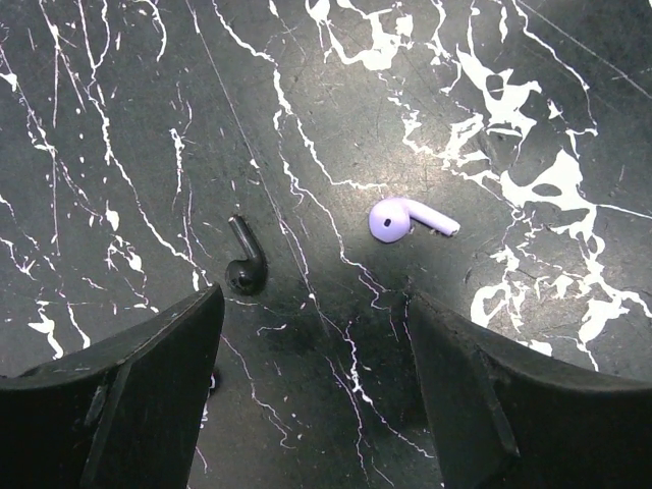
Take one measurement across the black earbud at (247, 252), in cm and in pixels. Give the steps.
Real span ≈ 2.7 cm
Endpoints: (245, 295), (249, 228)
Span in pixels = √((249 - 245)² + (295 - 228)²) = 67 px
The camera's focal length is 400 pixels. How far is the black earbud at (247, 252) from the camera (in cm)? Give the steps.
Depth = focal length × real span / span in pixels = 400 × 2.7 / 67 = 16.1 cm
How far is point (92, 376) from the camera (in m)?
0.07
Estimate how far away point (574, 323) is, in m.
0.14
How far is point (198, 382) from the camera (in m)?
0.12
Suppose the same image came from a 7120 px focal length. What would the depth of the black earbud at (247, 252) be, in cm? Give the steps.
Depth = focal length × real span / span in pixels = 7120 × 2.7 / 67 = 286.9 cm
